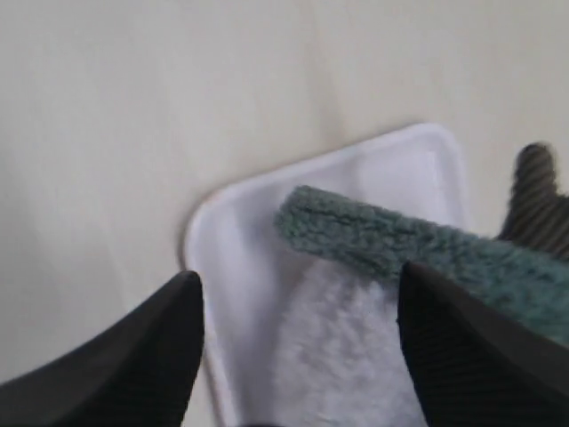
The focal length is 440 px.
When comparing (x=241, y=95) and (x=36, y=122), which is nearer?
(x=36, y=122)

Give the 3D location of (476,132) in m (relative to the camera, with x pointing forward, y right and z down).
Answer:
(0.334, 0.145, -0.048)

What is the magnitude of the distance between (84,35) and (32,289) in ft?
0.373

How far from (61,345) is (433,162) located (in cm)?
25.0

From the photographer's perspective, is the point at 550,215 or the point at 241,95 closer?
the point at 550,215

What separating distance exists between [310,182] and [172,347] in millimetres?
173

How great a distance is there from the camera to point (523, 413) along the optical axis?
60mm

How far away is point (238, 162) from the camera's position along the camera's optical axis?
23.5 centimetres

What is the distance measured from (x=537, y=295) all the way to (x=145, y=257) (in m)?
0.164

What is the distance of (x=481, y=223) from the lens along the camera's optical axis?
340 millimetres

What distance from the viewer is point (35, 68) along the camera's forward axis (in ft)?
0.620

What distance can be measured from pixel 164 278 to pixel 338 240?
0.087 metres

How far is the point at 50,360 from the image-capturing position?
0.621 feet

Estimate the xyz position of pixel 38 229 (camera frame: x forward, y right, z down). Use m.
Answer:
(0.187, -0.104, 0.014)

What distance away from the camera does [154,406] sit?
83mm

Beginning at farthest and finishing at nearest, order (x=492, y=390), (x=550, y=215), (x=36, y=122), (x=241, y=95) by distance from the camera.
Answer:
(x=241, y=95)
(x=36, y=122)
(x=550, y=215)
(x=492, y=390)

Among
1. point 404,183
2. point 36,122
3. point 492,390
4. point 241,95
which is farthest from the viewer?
point 404,183

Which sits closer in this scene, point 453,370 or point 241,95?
point 453,370

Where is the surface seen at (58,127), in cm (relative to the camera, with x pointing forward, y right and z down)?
(19.2, -9.8, -3.0)

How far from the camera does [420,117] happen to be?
30.5 centimetres

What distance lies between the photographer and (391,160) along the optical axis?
29.0 centimetres

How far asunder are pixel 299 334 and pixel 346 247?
6.5 cm

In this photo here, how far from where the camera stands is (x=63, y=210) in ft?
0.631
